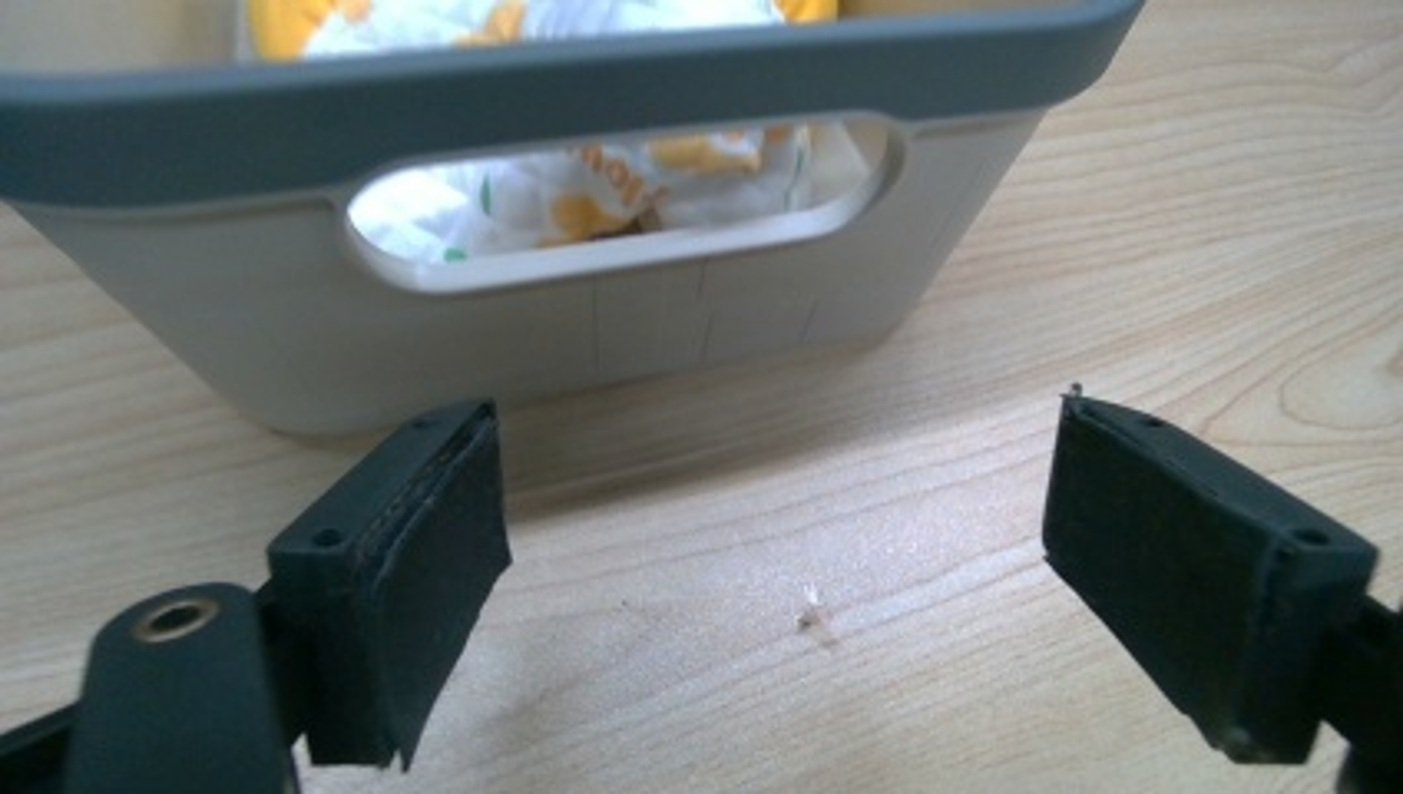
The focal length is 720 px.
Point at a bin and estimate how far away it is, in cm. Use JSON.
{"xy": [186, 170], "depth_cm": 8.3}
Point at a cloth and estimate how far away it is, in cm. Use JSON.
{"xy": [454, 210], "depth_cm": 16.1}
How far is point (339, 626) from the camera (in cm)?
6.4
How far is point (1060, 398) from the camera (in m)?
0.181
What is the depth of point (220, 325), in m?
0.114
